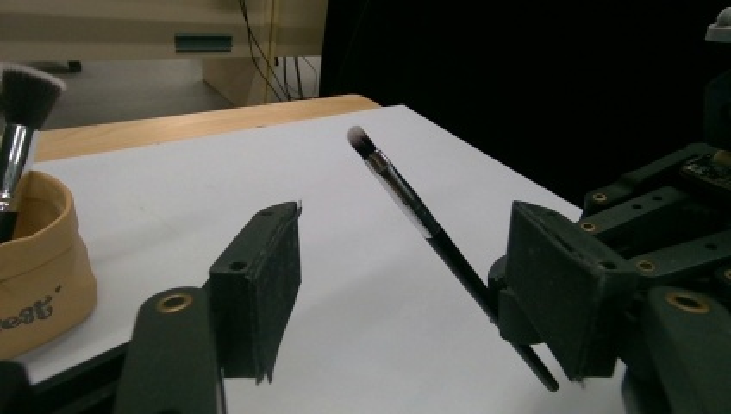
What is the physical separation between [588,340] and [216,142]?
418 millimetres

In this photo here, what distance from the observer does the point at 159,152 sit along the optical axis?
14.87 inches

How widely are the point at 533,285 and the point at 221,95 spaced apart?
81.41 inches

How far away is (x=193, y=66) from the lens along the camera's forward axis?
83.54 inches

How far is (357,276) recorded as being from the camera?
30.4 centimetres

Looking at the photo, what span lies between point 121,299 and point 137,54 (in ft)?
4.331

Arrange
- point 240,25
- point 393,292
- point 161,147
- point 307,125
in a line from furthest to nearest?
point 240,25
point 307,125
point 161,147
point 393,292

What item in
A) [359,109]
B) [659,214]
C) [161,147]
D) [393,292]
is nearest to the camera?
[659,214]

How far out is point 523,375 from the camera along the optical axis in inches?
10.44

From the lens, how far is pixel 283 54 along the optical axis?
164.4cm

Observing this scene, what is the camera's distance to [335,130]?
1.674 feet

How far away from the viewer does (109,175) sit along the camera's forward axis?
334mm

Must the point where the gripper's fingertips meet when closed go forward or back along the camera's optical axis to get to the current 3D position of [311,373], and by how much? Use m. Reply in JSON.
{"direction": "forward", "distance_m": 0.117}

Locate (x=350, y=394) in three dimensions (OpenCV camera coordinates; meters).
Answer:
(-0.009, 0.113, 0.226)

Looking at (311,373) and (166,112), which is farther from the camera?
(166,112)

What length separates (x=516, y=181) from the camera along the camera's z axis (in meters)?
0.510

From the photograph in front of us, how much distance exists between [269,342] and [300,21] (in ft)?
5.760

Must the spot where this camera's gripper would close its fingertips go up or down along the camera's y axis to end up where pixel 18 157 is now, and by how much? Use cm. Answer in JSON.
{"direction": "up", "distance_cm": 3.3}

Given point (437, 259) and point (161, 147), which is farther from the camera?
point (161, 147)

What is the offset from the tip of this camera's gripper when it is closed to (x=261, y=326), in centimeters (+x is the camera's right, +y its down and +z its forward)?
(-3.0, 1.6, -4.0)

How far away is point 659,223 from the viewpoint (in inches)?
5.79

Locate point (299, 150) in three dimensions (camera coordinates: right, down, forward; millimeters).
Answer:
(-79, -67, 443)

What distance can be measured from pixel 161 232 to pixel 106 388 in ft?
0.866

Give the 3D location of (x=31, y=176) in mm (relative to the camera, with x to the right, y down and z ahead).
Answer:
(-185, -17, 205)

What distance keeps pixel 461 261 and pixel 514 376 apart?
7.72 inches

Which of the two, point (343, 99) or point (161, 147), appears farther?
point (343, 99)

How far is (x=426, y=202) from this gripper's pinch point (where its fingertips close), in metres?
0.310
